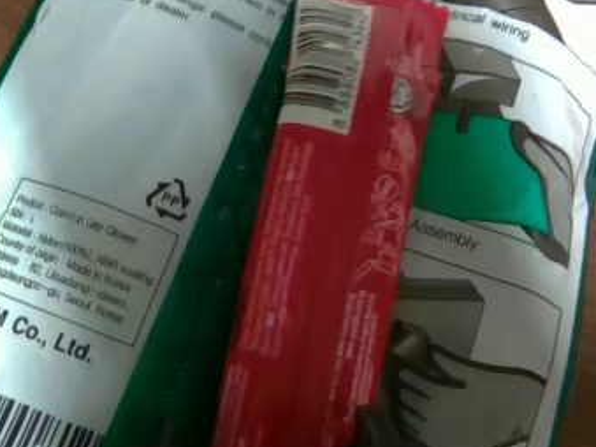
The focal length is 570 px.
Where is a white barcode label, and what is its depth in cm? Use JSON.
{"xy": [334, 20], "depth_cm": 11.6}
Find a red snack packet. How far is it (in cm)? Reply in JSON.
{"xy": [361, 78], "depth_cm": 11.0}
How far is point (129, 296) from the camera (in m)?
0.104
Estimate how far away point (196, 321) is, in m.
0.104
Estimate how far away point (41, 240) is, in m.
0.107
